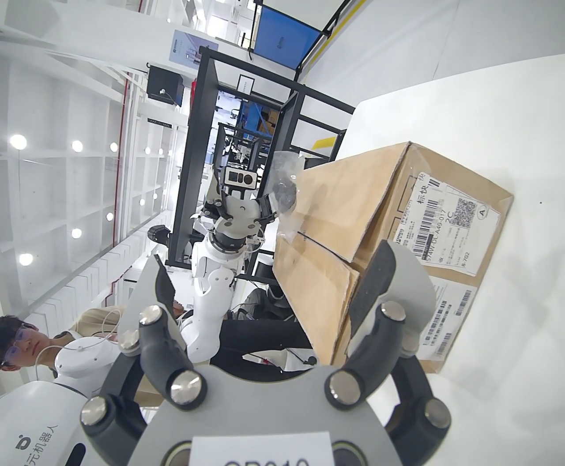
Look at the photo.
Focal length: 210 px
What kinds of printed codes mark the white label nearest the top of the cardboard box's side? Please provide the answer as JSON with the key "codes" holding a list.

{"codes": ["barcode", "QR code"]}

How far is the shipping labels at pixel [441, 220] away from the surface at [481, 135]?

6.1 inches

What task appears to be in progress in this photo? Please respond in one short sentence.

A robot appears to be handling a cardboard box on a white table.

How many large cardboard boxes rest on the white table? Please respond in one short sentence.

There is one large cardboard box on the white table.

